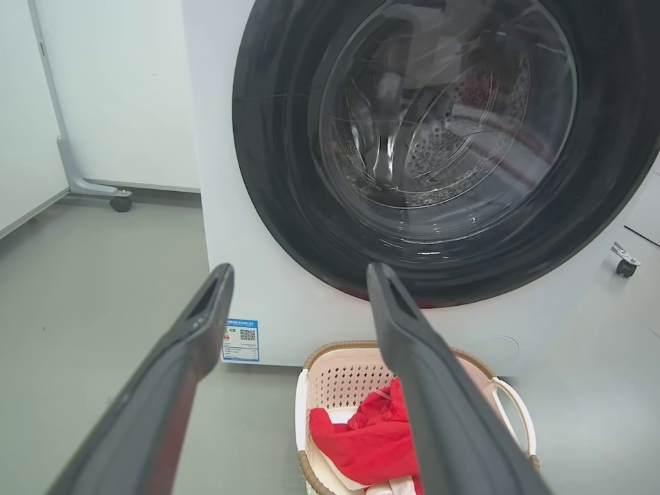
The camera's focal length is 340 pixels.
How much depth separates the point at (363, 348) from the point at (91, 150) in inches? 22.9 inches farther.
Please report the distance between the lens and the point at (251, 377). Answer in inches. I'd estimate 25.2 inches.
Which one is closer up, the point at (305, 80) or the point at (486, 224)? Pretty sure it's the point at (305, 80).
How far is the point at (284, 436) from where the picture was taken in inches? It's 21.5 inches away.
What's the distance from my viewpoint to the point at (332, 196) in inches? Around 18.2 inches.
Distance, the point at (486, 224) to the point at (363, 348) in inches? About 10.1 inches apart.
